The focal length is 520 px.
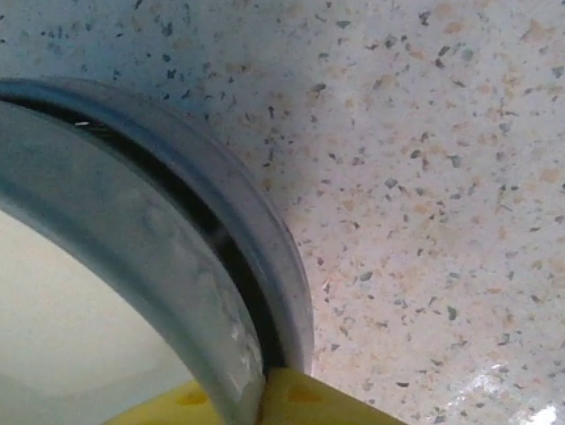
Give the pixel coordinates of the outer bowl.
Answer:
(269, 231)

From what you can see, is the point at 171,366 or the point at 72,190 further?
the point at 171,366

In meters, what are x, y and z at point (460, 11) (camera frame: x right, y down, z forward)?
(0.043, -0.049, 0.127)

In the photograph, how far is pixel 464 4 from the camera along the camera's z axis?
0.126m

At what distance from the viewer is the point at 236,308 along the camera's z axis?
0.253 feet

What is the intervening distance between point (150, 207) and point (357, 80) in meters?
0.085

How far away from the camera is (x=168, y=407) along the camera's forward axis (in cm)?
7.5

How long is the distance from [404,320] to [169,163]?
0.317 ft

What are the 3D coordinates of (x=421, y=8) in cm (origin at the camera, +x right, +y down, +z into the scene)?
(3.4, -5.0, 12.9)

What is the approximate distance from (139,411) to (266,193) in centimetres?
8.5

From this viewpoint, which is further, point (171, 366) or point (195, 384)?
point (171, 366)

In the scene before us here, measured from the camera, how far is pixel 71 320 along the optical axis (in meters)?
0.134

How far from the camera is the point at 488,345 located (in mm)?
150

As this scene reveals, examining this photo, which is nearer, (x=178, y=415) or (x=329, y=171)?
(x=178, y=415)

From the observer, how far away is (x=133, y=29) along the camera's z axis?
147 mm

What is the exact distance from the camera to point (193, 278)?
0.070 m

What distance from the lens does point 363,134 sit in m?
0.141

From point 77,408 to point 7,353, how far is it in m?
0.025
